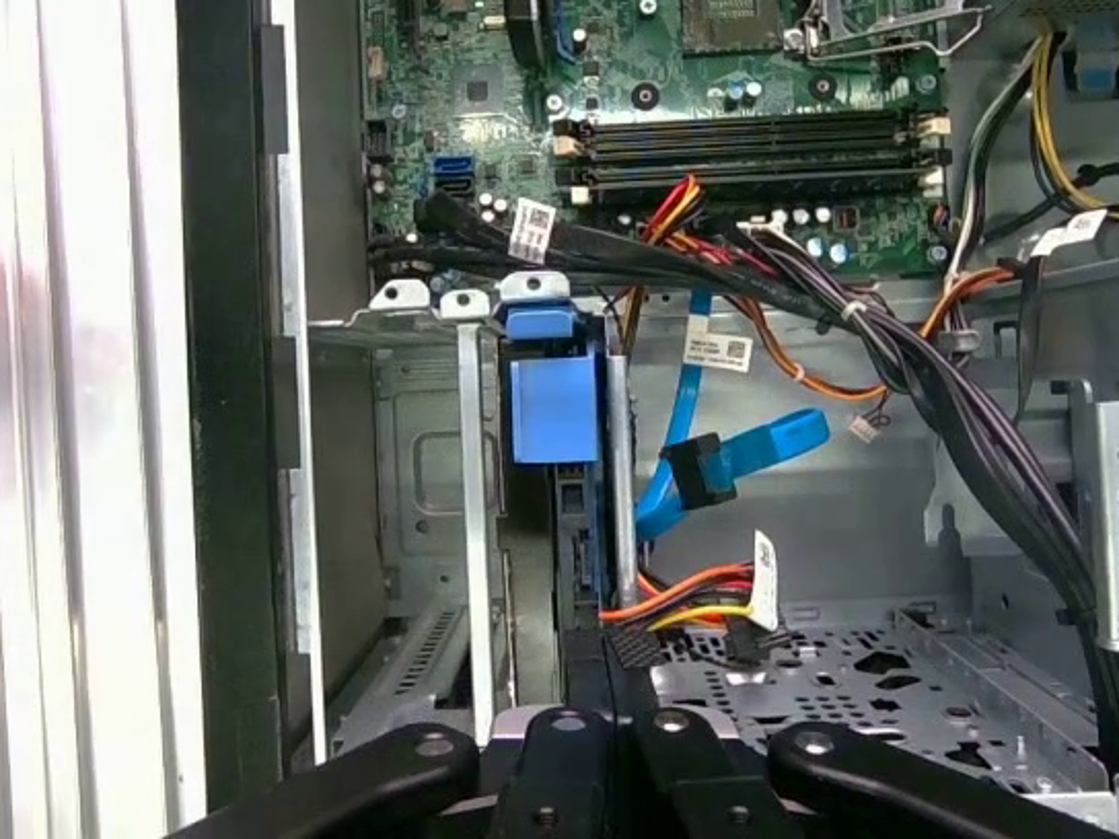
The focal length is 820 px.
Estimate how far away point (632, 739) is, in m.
0.120
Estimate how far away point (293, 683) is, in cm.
19.4
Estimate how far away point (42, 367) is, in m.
0.374
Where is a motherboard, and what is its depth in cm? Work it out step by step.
Location: (591, 35)
Edge pixels: (367, 63), (943, 63)
Size in pixels = 943 − 367 = 576 px
True size ≈ 24.4 cm
Depth = focal length × true size ÷ size in pixels = 820 × 24.4 ÷ 576 = 34.7 cm
